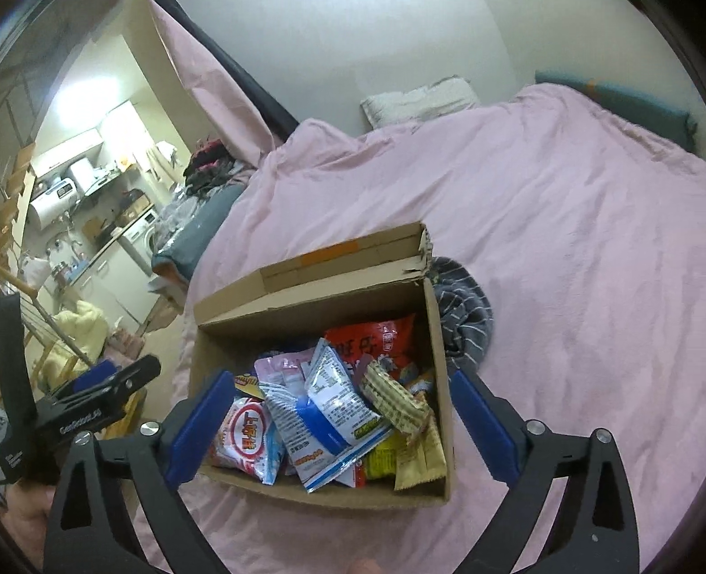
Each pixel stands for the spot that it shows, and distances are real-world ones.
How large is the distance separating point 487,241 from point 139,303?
279.6 cm

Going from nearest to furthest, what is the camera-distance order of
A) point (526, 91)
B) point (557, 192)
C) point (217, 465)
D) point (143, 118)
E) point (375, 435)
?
point (375, 435) < point (217, 465) < point (557, 192) < point (526, 91) < point (143, 118)

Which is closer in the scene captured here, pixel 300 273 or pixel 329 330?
pixel 329 330

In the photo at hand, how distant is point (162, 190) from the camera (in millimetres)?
2375

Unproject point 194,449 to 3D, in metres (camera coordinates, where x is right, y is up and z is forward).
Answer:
(-0.052, -0.053, 0.068)

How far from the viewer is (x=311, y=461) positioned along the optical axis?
19.9 centimetres

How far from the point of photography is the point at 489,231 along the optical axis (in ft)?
1.39

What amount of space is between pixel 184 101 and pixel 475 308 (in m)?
1.77

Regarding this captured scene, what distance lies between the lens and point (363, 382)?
242 millimetres

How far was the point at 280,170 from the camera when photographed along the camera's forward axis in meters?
0.84

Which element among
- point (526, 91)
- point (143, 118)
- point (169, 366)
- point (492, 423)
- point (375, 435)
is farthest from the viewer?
point (143, 118)

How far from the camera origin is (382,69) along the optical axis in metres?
1.17

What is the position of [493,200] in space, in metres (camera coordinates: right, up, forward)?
(0.273, 0.169, 0.471)

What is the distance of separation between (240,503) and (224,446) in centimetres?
11.0

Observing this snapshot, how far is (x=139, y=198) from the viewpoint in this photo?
86.62 inches

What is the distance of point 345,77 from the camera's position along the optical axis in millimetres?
1207

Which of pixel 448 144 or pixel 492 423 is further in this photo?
pixel 448 144

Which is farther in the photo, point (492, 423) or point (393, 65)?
point (393, 65)

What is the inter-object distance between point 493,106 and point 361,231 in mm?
797

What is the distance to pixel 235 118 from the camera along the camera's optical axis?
0.90 metres

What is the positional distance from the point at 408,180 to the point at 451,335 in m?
0.54

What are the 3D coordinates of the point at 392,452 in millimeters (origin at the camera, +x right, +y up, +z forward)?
(36, -146, 212)

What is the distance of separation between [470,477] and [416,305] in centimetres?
18.0
